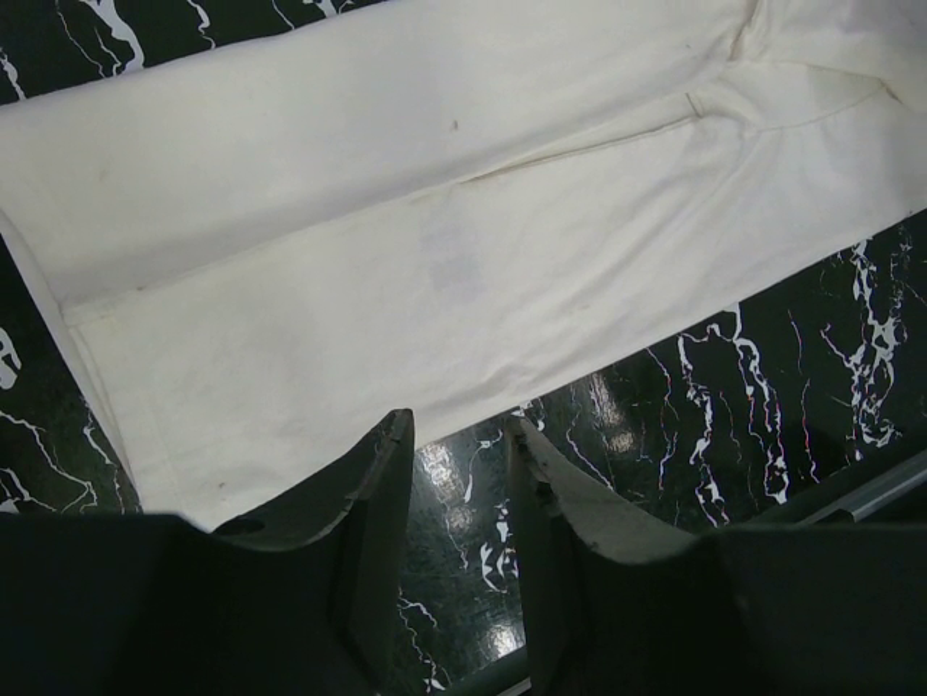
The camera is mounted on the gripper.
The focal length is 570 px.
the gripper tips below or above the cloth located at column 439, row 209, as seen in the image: below
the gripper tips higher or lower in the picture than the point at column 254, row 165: lower
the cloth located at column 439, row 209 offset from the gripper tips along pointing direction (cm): 19
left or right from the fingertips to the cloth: left
